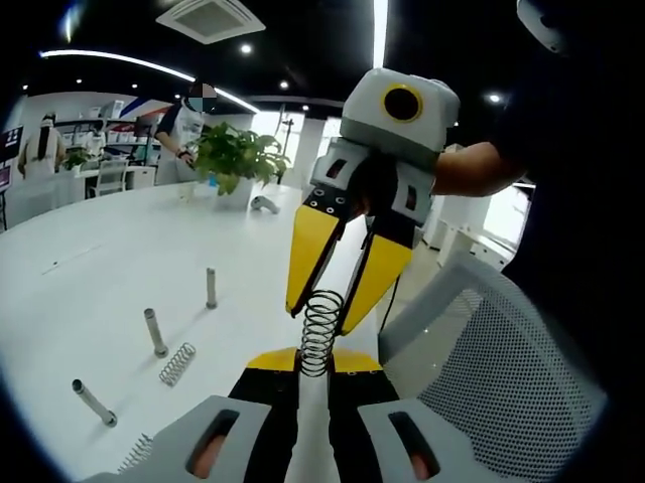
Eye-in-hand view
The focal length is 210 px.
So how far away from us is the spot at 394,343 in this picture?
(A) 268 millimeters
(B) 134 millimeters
A
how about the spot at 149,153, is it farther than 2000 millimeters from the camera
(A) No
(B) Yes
B
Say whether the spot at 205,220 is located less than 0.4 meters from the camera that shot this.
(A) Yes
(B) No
B
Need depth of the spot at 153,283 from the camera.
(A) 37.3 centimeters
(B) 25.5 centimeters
B
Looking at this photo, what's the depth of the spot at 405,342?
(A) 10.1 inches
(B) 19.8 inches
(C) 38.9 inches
A
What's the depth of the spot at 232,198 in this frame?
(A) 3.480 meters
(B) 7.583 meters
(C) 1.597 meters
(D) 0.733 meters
D
